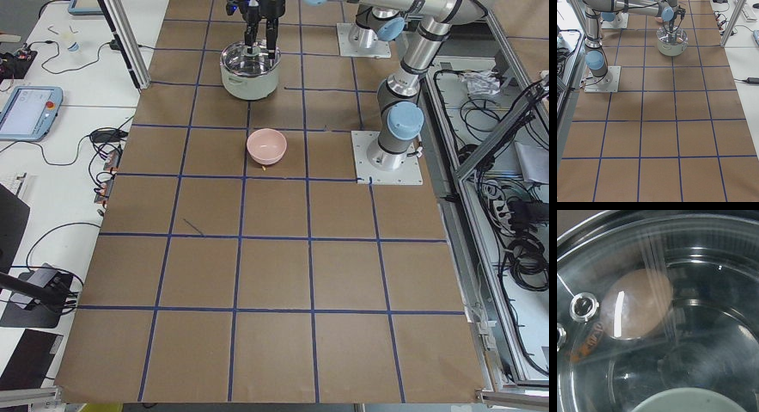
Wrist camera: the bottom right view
camera-to-point at [620, 301] distance (centimetres)	22.5
lens-to-point at [597, 218] distance (centimetres)	18.6
nearer the camera, the point at [753, 342] or the point at [588, 249]	point at [588, 249]
the point at [638, 407] camera depth (centimetres)	16.0
depth at the point at [588, 325] (centimetres)	22.5
the point at [679, 335] distance to camera (centimetres)	24.9
est. distance the point at [588, 325] to the point at [679, 335] (centimetres)	6.5
